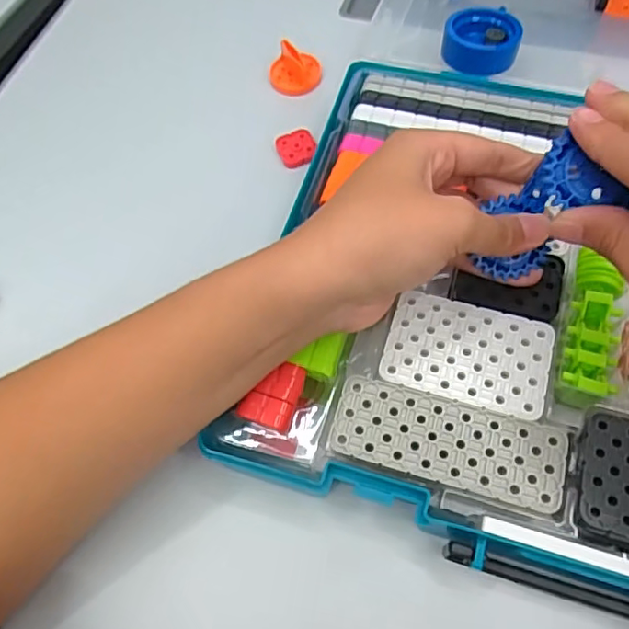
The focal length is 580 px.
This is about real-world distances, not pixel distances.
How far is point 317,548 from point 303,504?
0.070 feet

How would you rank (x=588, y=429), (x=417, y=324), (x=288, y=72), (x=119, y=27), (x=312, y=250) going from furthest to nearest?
1. (x=119, y=27)
2. (x=288, y=72)
3. (x=417, y=324)
4. (x=588, y=429)
5. (x=312, y=250)

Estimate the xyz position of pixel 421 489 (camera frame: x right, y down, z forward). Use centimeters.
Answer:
(4.6, 7.6, 24.9)

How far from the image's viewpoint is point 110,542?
0.928 ft

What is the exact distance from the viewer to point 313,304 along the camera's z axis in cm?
23.0

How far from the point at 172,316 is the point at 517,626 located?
0.203m

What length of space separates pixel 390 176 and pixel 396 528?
16.4cm

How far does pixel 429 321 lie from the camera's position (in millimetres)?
283

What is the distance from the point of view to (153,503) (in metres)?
0.287

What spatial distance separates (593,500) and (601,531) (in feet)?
0.039

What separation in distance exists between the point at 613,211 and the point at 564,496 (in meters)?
0.118

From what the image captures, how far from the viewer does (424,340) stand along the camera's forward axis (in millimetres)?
280

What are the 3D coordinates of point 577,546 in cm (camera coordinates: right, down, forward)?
(10.8, 9.5, 23.7)

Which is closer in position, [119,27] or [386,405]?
[386,405]

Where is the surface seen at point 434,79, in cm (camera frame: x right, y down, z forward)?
(7.3, -14.3, 35.2)

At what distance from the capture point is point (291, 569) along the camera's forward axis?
10.83 inches

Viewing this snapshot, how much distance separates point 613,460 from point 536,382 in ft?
0.147

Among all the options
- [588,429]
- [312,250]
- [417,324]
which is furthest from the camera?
[417,324]

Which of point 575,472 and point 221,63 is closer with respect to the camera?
point 575,472

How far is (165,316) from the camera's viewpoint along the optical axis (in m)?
0.235

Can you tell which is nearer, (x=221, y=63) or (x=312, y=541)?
(x=312, y=541)

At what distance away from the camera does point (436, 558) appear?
269mm

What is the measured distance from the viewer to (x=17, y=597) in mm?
256
